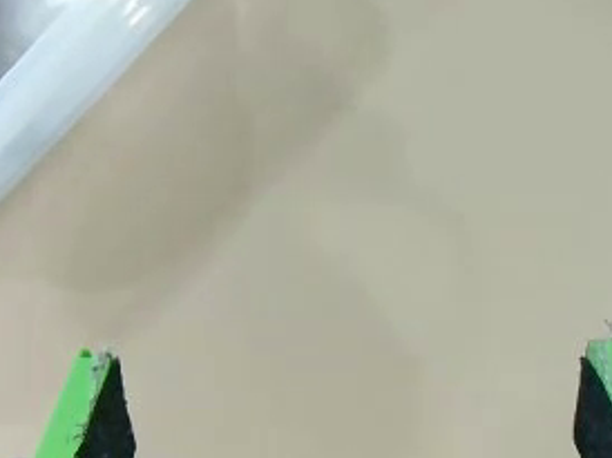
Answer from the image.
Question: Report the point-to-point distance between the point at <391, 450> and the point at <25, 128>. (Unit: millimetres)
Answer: 254 millimeters

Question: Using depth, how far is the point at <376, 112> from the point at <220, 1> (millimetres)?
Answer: 111 millimeters

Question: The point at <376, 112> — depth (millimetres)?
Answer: 427 millimeters

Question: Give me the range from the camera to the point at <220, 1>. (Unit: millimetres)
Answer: 444 millimeters

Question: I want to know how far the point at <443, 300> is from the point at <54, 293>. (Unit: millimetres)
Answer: 221 millimeters

